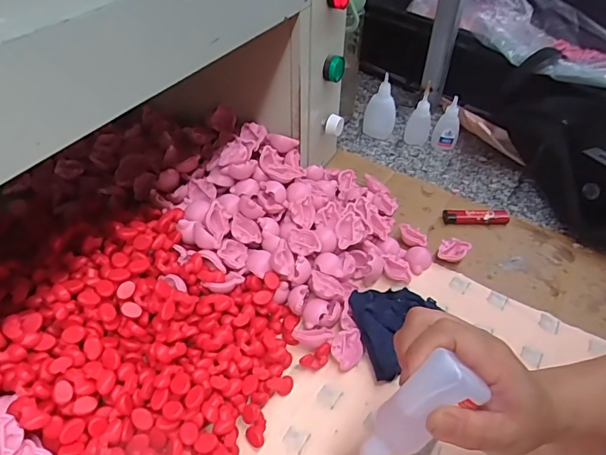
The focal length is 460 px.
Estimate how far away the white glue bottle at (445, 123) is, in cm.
64.1
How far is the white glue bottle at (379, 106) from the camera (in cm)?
65.8
